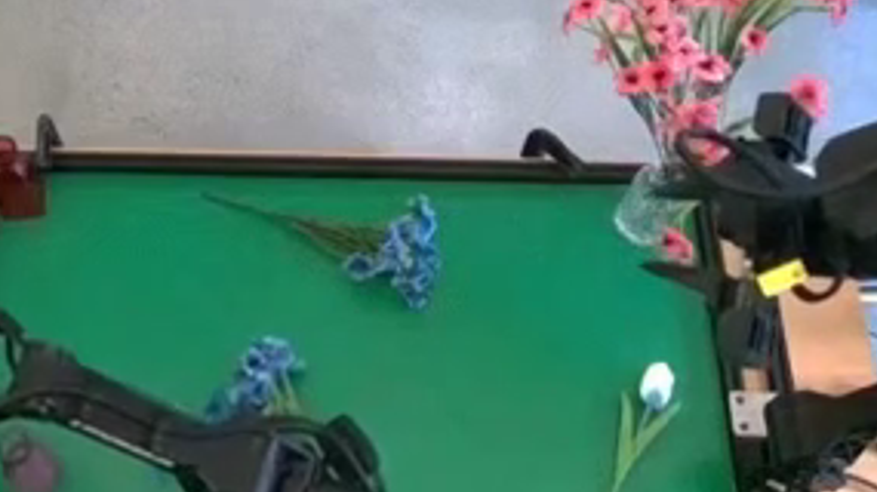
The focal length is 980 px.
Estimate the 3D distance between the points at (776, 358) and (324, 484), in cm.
37.1
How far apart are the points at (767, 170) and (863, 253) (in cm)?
7.9
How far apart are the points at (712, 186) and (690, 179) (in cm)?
1.6
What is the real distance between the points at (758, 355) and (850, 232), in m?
0.092
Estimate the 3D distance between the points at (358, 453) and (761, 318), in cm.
41.4
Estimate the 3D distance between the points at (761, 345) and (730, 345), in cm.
2.0
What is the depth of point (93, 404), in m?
0.715
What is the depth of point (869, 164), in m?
0.522
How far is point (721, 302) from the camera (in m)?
0.652
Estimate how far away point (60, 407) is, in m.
0.699
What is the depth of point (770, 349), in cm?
63.7
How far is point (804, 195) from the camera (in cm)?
59.3
